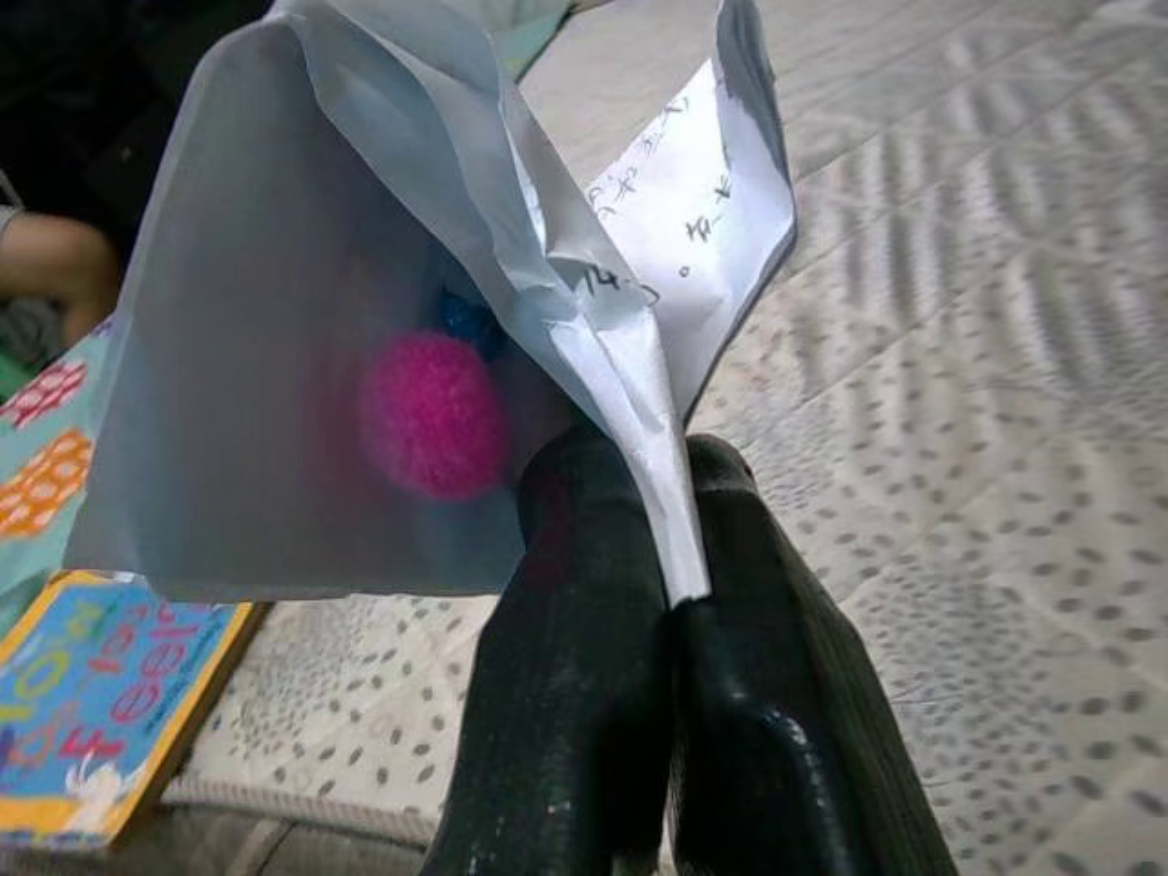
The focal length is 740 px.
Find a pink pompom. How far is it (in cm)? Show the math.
Position in the image: (431, 411)
Endpoints: (434, 334), (434, 497)
Apparent size = 497 - 334 = 163 px
Actual size ≈ 2.2 cm
Distance = focal length × actual size / apparent size = 740 × 2.2 / 163 = 10.0 cm
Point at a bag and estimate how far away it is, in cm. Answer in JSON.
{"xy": [221, 460], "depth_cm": 8.3}
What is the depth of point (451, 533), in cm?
10.6
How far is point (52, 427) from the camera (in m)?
0.747
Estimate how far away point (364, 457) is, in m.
0.097
